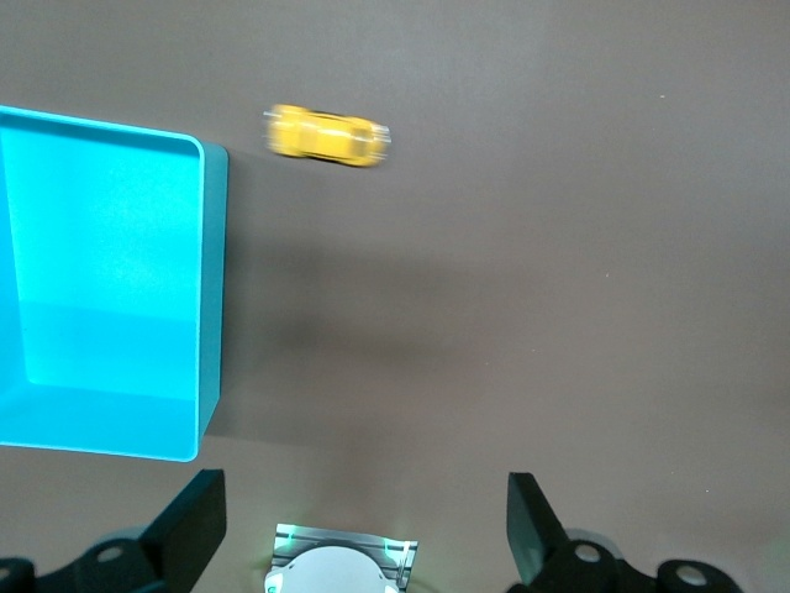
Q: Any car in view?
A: yes
